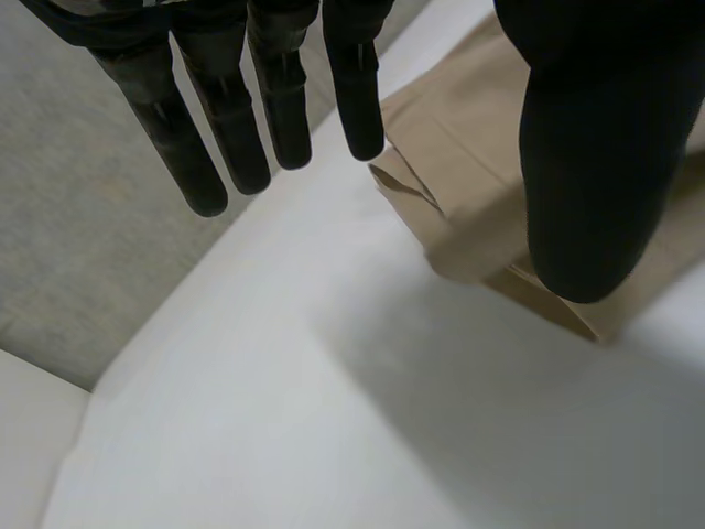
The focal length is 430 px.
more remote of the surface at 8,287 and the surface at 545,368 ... the surface at 8,287
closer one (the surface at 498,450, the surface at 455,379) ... the surface at 498,450
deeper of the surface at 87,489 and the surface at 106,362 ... the surface at 106,362
